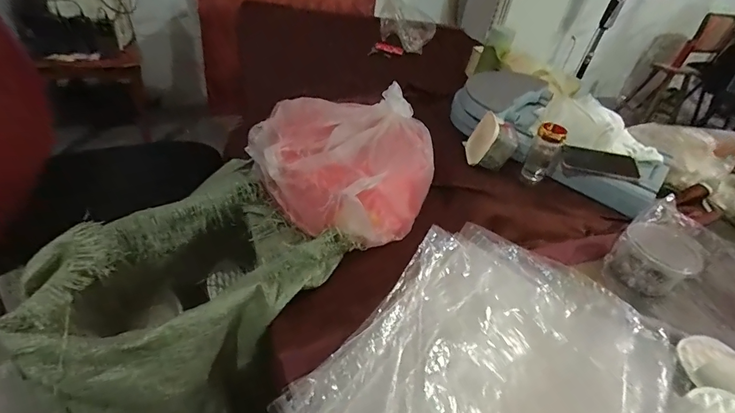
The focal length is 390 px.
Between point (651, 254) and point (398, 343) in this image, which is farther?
point (651, 254)

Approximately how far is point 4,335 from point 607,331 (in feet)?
2.45

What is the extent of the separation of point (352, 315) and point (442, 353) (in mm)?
123

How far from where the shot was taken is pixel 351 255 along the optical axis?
24.15 inches

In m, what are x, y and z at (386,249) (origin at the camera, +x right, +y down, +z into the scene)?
(0.029, 0.066, 0.607)

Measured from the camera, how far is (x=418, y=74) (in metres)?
1.29

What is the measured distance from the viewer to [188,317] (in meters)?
0.49

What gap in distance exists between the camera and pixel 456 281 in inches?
21.46

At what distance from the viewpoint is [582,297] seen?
558 millimetres

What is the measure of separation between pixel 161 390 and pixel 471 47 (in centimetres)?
122.8

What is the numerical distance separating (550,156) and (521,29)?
4.834 feet

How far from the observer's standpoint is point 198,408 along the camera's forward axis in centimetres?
54.5

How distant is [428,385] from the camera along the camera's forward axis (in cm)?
44.3

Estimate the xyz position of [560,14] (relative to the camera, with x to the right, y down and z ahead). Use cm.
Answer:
(98.5, -97.9, 200.7)

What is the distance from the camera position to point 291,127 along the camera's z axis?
0.61 m

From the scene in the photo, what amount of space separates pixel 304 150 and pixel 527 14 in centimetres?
180.6

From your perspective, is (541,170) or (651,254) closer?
(651,254)

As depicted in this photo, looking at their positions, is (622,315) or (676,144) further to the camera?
(676,144)

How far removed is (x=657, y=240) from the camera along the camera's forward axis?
0.65 metres

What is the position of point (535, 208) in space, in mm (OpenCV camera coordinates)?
(323, 5, 757)

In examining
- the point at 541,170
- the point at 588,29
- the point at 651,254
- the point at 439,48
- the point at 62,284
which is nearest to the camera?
the point at 62,284

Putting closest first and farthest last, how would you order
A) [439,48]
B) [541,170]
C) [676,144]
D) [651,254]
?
[651,254] → [541,170] → [676,144] → [439,48]

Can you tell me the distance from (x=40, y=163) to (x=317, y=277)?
3.272 feet
